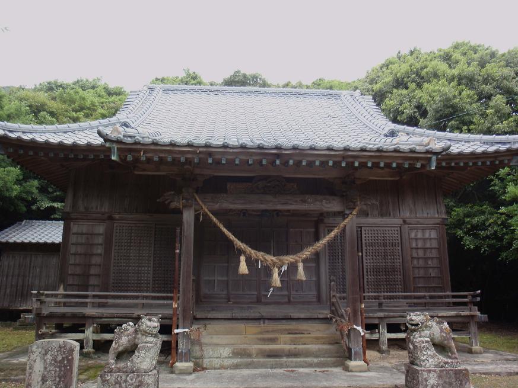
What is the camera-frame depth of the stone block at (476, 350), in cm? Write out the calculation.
Edge pixels: (467, 349), (483, 350)
Actual size across the view ~ 33.9 cm
Size in the image = sqrt((483 - 467)**2 + (350 - 349)**2) = 16 px
Focal length ~ 370 px
Depth = focal length * actual size / size in the image = 370 * 33.9 / 16 = 783.9 cm
